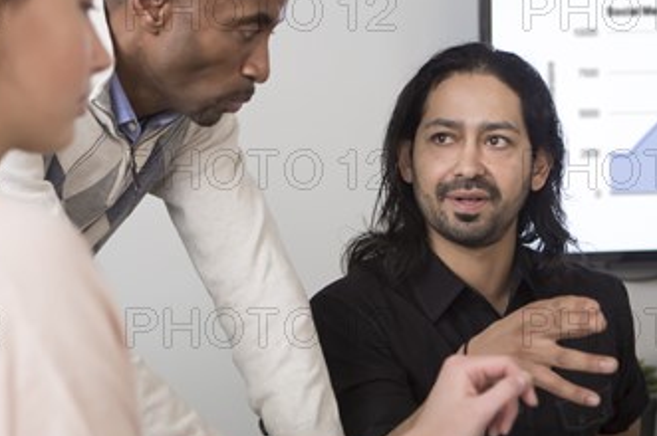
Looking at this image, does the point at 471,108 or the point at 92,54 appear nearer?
the point at 92,54

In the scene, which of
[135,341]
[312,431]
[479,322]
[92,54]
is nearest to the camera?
[92,54]

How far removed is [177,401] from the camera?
60.6 inches

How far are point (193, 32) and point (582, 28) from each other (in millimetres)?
1476

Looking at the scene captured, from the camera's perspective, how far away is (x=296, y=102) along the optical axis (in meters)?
3.31

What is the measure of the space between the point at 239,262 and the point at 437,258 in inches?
21.5

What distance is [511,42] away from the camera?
10.8 ft

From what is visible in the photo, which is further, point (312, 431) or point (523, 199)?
point (523, 199)

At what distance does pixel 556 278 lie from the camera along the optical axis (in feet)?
8.53

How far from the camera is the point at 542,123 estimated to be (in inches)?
107

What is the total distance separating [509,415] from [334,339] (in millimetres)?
960

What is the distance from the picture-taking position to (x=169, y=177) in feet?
7.26

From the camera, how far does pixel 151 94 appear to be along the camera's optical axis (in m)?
2.09

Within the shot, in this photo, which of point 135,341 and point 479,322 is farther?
point 135,341

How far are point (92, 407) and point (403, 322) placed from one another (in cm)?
155

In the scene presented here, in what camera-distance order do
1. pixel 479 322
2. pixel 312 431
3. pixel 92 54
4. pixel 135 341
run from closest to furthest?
pixel 92 54
pixel 312 431
pixel 479 322
pixel 135 341

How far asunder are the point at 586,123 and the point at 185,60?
1484 millimetres

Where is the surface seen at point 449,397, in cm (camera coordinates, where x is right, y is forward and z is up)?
(11, 140, -16)

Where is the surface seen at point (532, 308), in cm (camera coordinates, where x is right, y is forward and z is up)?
(23, 179, -10)

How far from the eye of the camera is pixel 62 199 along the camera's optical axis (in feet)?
6.82

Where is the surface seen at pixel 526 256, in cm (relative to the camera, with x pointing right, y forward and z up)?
(33, 261, -6)

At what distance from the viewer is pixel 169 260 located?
10.7 feet

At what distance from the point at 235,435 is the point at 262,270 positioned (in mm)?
1296
